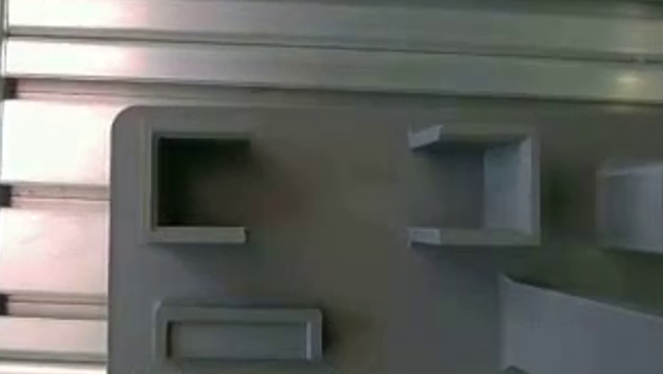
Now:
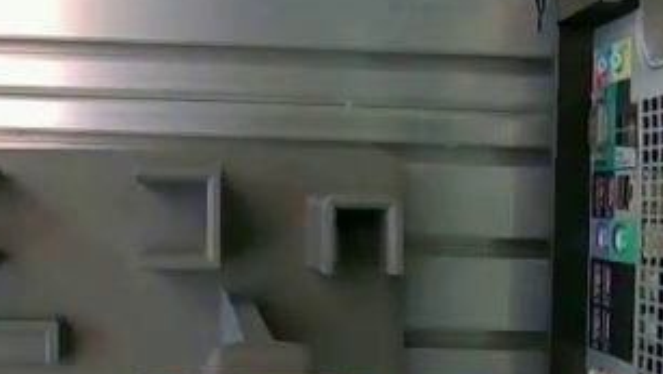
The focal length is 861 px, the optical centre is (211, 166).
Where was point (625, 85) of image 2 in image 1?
out of view
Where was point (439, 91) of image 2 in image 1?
out of view
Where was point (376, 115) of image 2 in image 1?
out of view
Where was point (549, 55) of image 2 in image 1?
out of view
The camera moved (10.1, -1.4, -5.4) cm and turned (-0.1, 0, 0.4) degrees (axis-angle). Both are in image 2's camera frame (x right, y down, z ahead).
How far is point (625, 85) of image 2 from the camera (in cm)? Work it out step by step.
In image 1: out of view, so can't triangulate
Depth by eye ~ 32.7 cm
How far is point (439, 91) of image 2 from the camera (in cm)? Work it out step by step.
In image 1: out of view, so can't triangulate
Depth by eye ~ 37.4 cm
